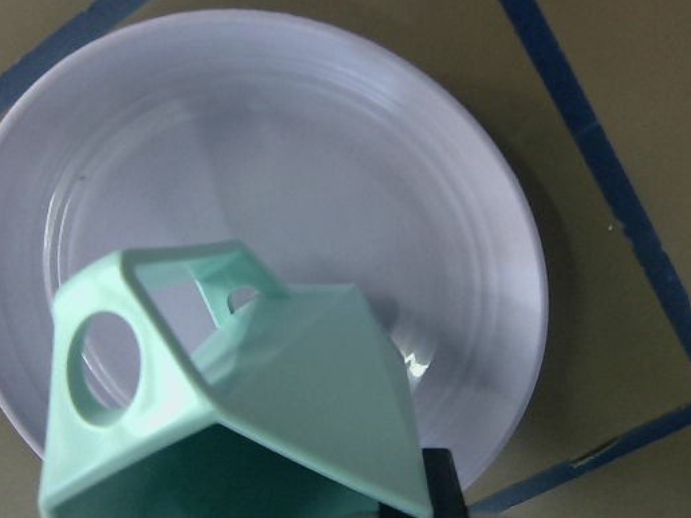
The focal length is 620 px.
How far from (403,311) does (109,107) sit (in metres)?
0.123

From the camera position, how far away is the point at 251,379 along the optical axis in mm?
128

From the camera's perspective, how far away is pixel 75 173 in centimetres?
21.7

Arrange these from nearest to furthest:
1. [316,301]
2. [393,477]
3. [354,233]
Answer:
[393,477], [316,301], [354,233]

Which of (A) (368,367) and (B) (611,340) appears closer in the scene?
(A) (368,367)

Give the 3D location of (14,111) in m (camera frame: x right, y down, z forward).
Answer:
(-0.104, -0.046, 0.199)

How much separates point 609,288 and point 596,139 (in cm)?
5.5

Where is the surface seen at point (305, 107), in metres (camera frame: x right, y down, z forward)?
(-0.013, -0.050, 0.207)

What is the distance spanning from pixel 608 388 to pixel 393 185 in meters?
0.118

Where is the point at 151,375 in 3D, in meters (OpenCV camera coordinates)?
(-0.037, 0.023, 0.121)

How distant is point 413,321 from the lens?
23.1cm

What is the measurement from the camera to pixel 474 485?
258 millimetres

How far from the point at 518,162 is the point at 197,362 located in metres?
0.127

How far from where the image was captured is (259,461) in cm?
20.3

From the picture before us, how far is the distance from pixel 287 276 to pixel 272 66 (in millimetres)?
75

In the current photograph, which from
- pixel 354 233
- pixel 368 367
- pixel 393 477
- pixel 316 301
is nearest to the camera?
pixel 393 477

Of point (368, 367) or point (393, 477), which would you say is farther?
point (368, 367)

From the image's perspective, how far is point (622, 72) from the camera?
202 mm

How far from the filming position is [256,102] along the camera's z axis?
0.682 feet

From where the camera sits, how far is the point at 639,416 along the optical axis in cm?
24.3

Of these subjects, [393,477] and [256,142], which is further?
[256,142]

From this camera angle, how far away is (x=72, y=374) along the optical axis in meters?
0.134

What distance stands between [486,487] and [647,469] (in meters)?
0.066
